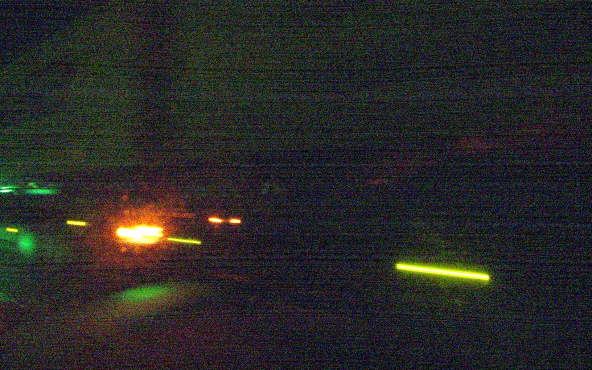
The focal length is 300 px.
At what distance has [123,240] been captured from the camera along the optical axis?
418 cm

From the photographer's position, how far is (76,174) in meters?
4.70

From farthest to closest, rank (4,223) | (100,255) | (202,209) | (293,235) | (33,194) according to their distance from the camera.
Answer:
(4,223) → (33,194) → (100,255) → (202,209) → (293,235)

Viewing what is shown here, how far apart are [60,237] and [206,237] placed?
8.92 ft

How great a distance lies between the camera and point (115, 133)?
4.01 metres

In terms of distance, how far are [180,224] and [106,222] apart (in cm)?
144

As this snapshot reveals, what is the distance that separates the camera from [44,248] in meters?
5.52

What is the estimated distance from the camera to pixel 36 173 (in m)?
5.51

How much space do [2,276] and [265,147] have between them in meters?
5.90

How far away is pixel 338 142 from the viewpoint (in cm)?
220

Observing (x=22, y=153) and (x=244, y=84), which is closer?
(x=244, y=84)

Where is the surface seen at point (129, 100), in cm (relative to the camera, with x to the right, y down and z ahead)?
(-212, -110, 384)

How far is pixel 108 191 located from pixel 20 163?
11.0 ft

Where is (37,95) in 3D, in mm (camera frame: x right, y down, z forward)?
(-4660, -1656, 5450)

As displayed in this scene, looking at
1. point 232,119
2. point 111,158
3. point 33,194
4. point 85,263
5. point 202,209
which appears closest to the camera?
point 232,119

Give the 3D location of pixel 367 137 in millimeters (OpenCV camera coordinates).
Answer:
(491, -356, 2092)

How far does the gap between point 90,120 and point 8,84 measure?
3.68 m

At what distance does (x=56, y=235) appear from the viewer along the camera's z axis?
5.17 metres

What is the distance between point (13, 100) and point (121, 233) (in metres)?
4.49

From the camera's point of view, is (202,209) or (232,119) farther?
(202,209)

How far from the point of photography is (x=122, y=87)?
3938 millimetres

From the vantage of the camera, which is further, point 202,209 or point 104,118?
point 104,118

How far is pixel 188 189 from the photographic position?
3.33 m
